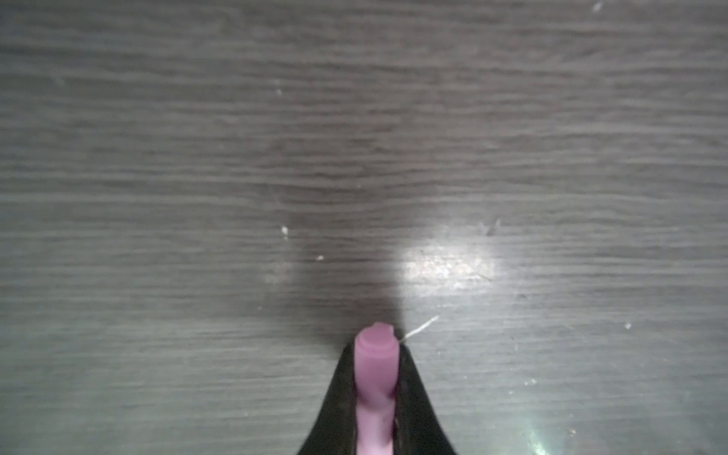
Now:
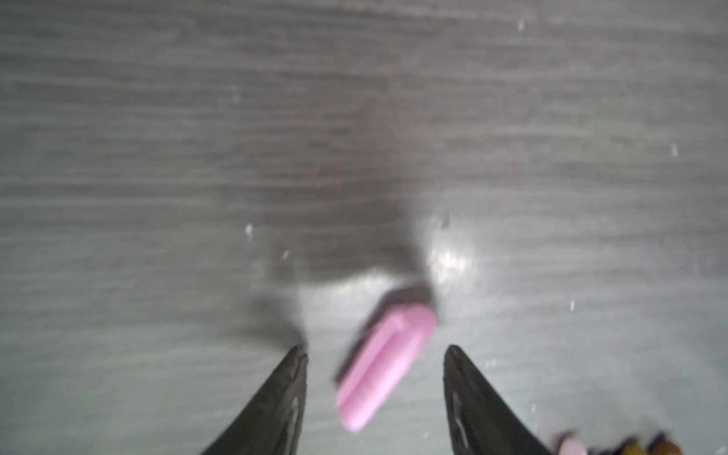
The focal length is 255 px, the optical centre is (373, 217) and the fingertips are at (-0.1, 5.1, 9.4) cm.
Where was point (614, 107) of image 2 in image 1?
[700, 101]
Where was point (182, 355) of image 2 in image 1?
[213, 353]
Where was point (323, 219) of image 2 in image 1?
[361, 221]
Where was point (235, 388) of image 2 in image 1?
[263, 389]
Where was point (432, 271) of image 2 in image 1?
[473, 280]
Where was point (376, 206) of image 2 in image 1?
[417, 209]
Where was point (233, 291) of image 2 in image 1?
[266, 292]
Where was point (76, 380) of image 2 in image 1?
[110, 374]
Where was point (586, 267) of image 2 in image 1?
[650, 282]
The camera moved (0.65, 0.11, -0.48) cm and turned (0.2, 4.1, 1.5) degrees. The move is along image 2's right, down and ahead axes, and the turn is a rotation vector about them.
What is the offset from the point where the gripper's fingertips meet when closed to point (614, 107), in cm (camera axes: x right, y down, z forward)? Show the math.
Match in image 1: (700, 101)
Lens distortion: small
With the camera's turn undone = (700, 101) rotated by (-0.2, -4.1, -1.5) degrees = (653, 104)
Parallax in x = 653 - 614 = 39 px
Pixels from centre = 653 - 373 = 280 px
Depth = (focal length * move right - pixels from centre * move ahead) / parallax = (255 * 0.65 - 280 * (-0.48)) / 39 = (165.75 - (-134.4)) / 39 = 300.15 / 39 = 7.7 cm
Right of the camera ≈ 7.3 cm
Down from the camera ≈ -3.1 cm
Offset = (right, down, depth) - fingertips = (7.3, -3.1, 7.7) - (-0.1, 5.1, 9.4) = (7.4, -8.2, -1.7) cm
Between the fingers? no
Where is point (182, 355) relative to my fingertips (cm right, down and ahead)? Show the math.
Match in image 1: (213, 353)
Lens distortion: small
With the camera's turn undone = (213, 353) rotated by (-0.2, -4.1, -1.5) degrees = (190, 365)
Parallax in y = 365 - 355 = 10 px
Pixels from centre = 365 - 217 = 148 px
Depth = (focal length * move down - pixels from centre * move ahead) / parallax = (255 * 0.11 - 148 * (-0.48)) / 10 = (28.05 - (-71.04)) / 10 = 99.09 / 10 = 9.9 cm
Right of the camera ≈ -7.4 cm
Down from the camera ≈ 5.0 cm
Offset = (right, down, depth) - fingertips = (-7.4, 5.0, 9.9) - (-0.1, 5.1, 9.4) = (-7.3, -0.1, 0.5) cm
Between the fingers? no
